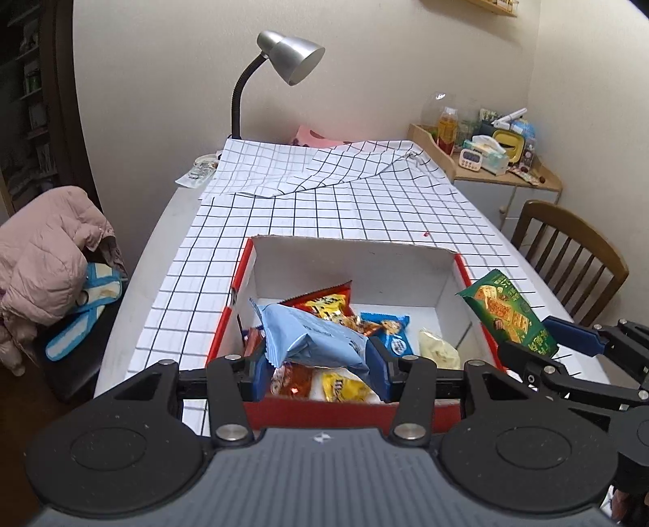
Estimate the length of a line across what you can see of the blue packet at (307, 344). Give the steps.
Real size ≈ 2.5 cm
Edges: (304, 365), (313, 315)
Apparent size = √((313 - 304)² + (365 - 315)²) = 51 px
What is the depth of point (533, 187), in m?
0.897
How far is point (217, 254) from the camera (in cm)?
52.2
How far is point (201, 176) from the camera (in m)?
0.772
